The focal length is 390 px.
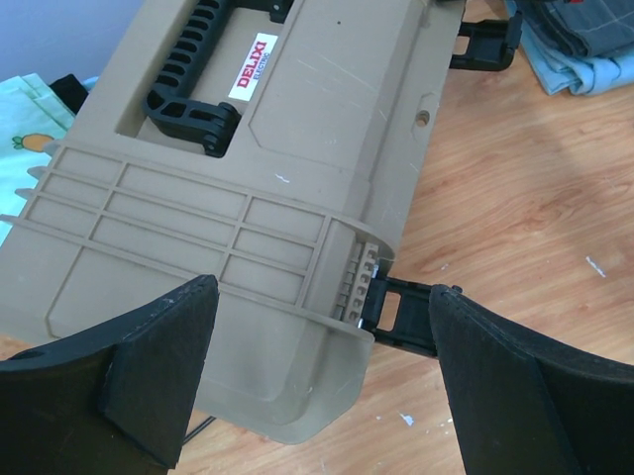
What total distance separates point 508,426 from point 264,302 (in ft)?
0.46

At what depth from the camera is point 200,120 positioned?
0.24m

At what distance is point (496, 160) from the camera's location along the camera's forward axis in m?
0.45

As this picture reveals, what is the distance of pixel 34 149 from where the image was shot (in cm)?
45.2

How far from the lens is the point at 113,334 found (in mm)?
89

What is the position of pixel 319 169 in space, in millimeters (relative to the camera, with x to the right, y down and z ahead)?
(-2, -42, 226)

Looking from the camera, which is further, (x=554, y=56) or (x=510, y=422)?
(x=554, y=56)

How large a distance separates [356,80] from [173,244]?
15.0 cm

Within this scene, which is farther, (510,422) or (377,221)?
(377,221)

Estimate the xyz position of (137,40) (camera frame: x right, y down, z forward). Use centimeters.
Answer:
(-13.1, -14.2, 27.0)

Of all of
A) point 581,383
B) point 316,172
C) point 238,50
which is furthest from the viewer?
point 238,50

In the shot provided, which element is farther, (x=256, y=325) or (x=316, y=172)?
(x=316, y=172)

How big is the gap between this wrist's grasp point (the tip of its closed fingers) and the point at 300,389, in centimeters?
7.9

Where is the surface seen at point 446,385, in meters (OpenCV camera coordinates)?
(0.041, 0.048, 0.128)

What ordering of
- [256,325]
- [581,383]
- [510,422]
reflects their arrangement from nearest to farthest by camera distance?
[581,383]
[510,422]
[256,325]

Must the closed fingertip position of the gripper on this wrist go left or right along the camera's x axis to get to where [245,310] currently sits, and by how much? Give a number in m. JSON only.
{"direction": "left", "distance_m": 0.040}

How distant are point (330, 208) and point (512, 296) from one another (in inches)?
11.07

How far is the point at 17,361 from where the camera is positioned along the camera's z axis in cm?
6.9

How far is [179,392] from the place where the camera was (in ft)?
0.38

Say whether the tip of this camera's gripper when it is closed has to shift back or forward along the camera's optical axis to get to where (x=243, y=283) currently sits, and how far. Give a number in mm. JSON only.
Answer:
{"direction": "forward", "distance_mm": 59}

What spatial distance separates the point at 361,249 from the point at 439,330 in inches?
3.87

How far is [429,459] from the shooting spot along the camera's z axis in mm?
366

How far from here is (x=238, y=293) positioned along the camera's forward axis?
20.5 centimetres

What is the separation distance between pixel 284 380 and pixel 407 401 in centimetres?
23.2

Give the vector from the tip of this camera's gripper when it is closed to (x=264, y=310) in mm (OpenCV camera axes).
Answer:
(-30, 18, 53)

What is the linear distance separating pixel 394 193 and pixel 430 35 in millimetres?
130

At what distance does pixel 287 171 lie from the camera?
0.23 metres
